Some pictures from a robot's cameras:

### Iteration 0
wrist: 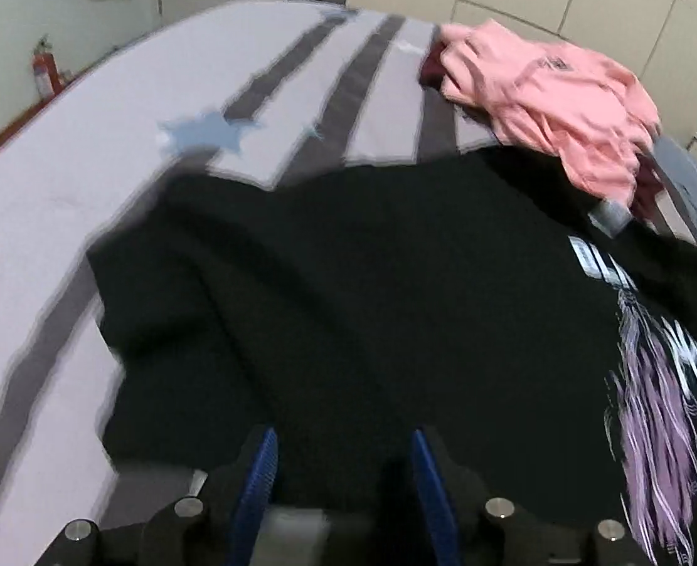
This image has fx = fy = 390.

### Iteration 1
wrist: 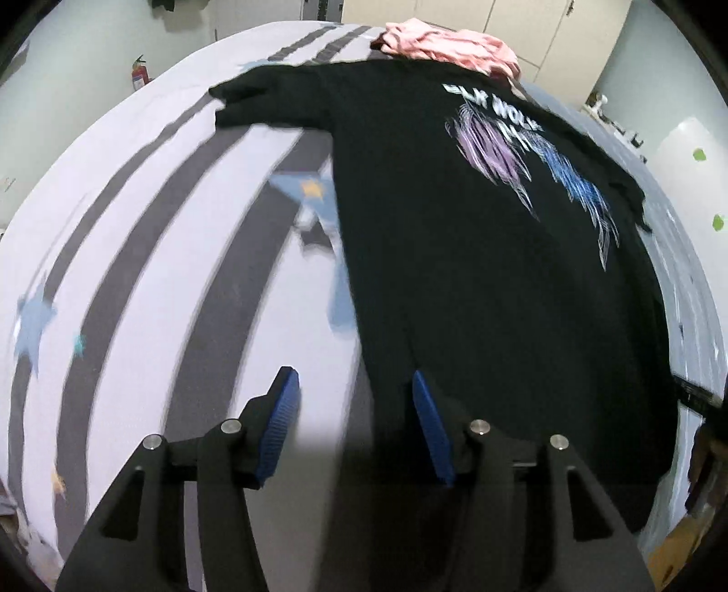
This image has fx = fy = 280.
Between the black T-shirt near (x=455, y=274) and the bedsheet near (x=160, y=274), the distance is 19 cm.
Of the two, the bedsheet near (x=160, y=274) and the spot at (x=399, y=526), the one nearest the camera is the spot at (x=399, y=526).
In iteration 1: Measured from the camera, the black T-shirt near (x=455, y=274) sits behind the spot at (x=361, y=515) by 6 cm.

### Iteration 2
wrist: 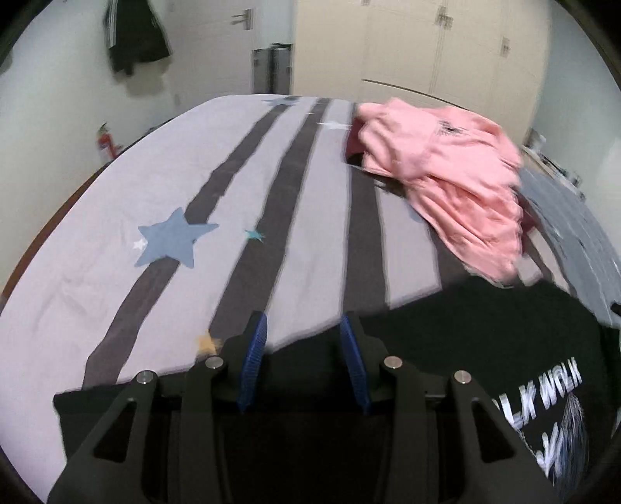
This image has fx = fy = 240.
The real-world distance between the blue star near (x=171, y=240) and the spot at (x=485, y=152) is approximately 44 cm.
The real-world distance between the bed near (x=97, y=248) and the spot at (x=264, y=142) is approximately 31 cm.
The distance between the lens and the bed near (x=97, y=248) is 21 cm.

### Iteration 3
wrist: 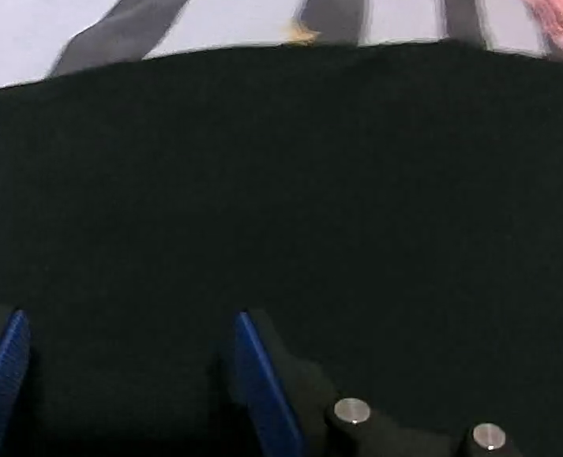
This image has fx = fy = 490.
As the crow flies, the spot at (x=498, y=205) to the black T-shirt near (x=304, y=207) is 10 cm.
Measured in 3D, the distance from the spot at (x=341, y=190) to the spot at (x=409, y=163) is 4 cm.
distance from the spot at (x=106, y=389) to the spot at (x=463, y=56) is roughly 25 cm
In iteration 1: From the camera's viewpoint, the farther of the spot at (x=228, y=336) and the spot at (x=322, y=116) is the spot at (x=322, y=116).
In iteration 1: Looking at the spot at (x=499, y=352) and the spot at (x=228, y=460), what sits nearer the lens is the spot at (x=228, y=460).
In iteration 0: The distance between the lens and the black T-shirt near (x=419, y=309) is 21 cm.
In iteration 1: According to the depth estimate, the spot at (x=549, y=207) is 22 cm from the camera.
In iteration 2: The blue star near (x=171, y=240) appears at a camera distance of 22 cm.
